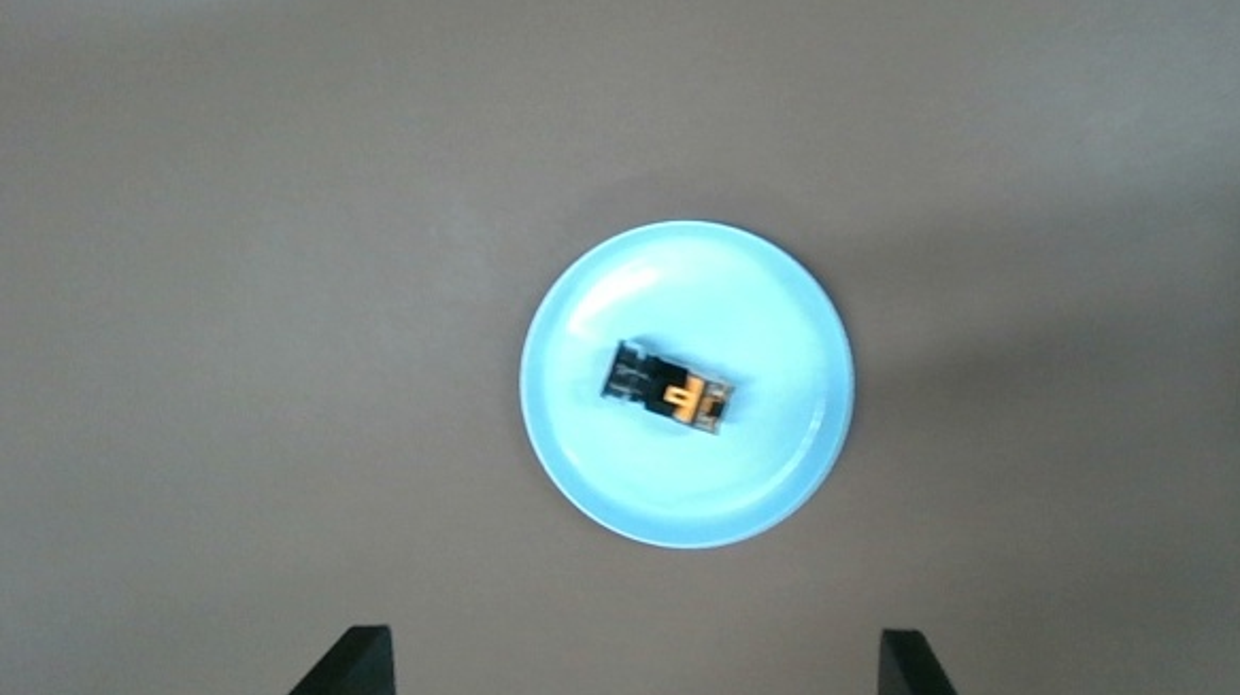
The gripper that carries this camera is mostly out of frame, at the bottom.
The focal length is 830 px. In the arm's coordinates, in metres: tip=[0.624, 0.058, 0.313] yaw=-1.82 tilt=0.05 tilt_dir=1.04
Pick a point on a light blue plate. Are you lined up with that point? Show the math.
Light blue plate: at (702, 292)
Going straight down, the gripper lands at: (696, 430)
Gap right in the picture ≈ 0.005 m
Gap up in the picture ≈ 0.080 m
Picture right, in the arm's axes = (cos(yaw), sin(yaw)) = (cos(-1.82), sin(-1.82)) = (-0.247, -0.969)
Picture up, in the arm's axes = (-sin(yaw), cos(yaw)) = (0.969, -0.247)
Move = gap right * picture right + gap up * picture up = 0.005 * (-0.247, -0.969) + 0.080 * (0.969, -0.247) = (0.076, -0.025) m
New position = tip + move = (0.624, 0.058) + (0.076, -0.025) = (0.700, 0.033) m
Distance to move = sqrt(0.076^2 + (-0.025)^2) = 0.080 m
Lined up (within 0.02 m)? 0.080 >= 0.02, so no
